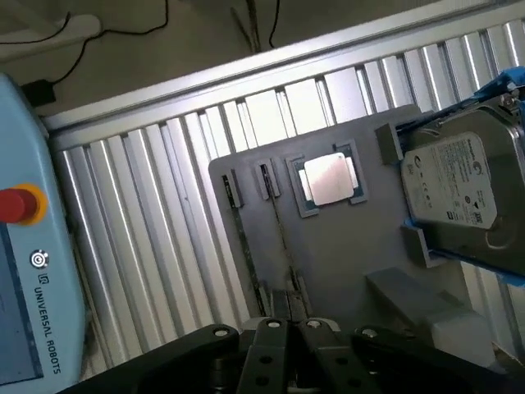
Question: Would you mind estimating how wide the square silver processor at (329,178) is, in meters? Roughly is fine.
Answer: Probably around 0.05 meters.

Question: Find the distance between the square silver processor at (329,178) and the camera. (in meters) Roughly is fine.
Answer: Roughly 0.29 meters.

